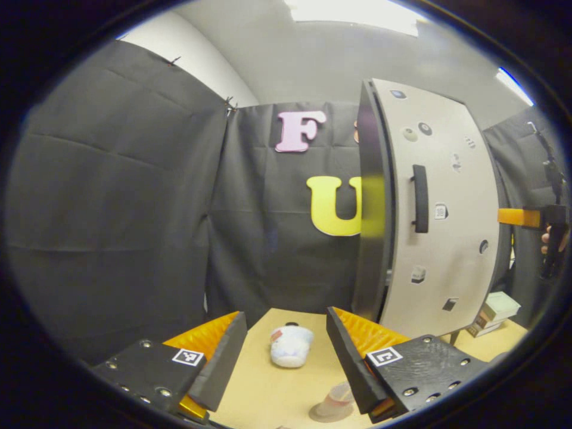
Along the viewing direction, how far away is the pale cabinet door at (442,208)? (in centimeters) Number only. 31.5
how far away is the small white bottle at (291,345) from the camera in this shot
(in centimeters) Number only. 43.2
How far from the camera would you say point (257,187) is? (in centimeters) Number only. 102.9
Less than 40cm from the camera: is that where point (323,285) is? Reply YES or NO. NO
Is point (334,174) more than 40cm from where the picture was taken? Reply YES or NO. YES
